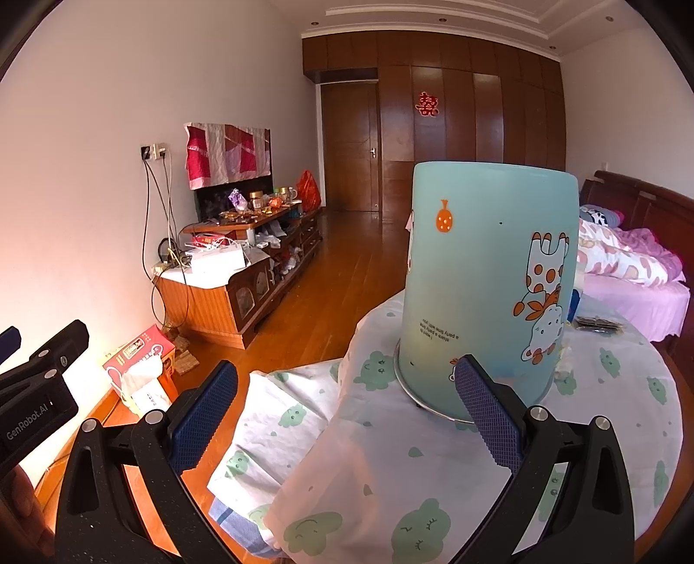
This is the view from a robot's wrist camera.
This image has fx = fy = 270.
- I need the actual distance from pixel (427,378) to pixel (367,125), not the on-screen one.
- approx 4.01 m
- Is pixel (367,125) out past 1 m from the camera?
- Yes.
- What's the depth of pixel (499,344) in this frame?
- Roughly 0.18 m.
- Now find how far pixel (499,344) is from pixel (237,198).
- Roughly 1.61 m.
